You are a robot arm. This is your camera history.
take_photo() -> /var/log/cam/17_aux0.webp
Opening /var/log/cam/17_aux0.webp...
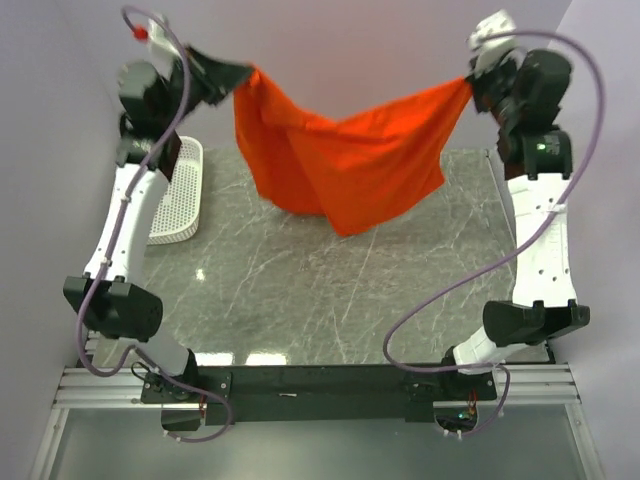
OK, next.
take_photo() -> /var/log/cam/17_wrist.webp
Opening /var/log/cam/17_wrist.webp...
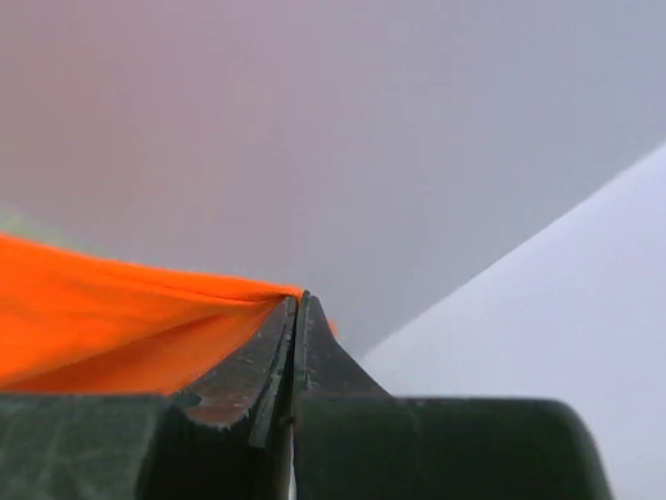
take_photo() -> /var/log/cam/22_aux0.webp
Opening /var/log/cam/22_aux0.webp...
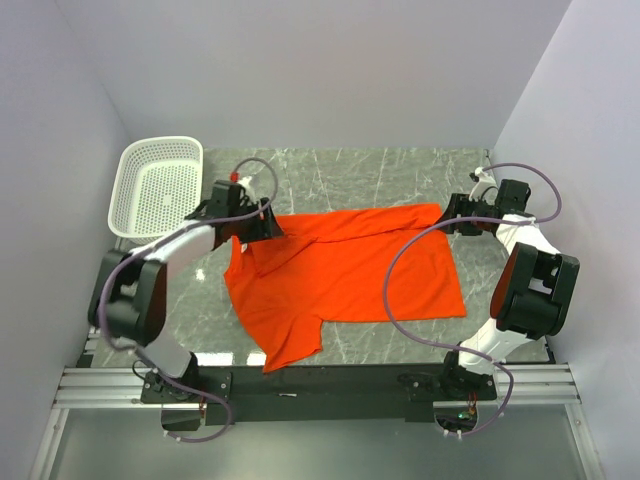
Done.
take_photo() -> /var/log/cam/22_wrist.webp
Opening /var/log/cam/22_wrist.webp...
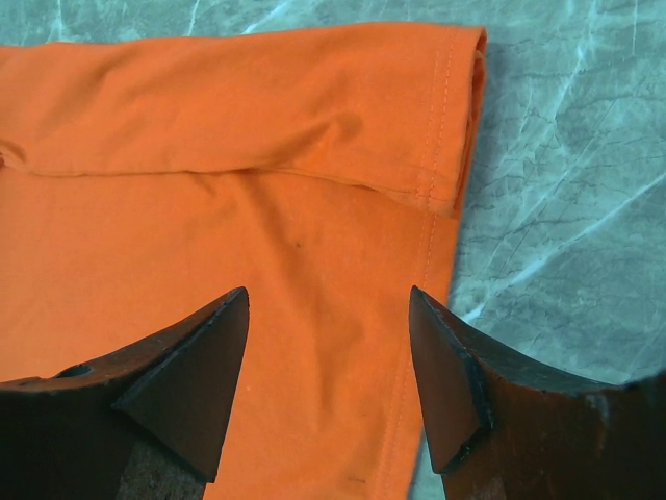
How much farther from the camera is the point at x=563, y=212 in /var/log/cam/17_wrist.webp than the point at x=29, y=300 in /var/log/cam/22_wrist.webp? 174 millimetres
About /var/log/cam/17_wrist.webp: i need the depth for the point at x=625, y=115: approx. 425 millimetres
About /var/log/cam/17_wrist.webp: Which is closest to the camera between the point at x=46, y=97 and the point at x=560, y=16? the point at x=560, y=16
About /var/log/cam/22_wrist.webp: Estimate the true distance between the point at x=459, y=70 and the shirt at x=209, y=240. approx. 177 millimetres
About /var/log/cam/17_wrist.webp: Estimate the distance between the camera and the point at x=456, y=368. approx. 563 millimetres
